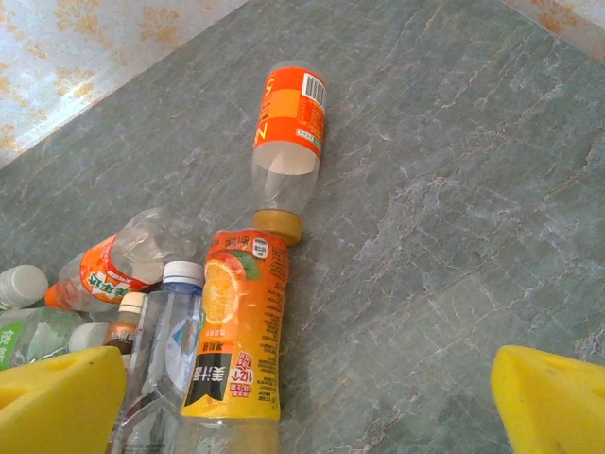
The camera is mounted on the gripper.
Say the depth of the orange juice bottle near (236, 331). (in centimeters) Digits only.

23.6

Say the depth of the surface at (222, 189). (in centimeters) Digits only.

37.2

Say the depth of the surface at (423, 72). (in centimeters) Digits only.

34.7

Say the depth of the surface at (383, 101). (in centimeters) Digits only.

34.8

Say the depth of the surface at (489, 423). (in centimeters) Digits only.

21.6

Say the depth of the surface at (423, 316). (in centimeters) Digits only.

25.4

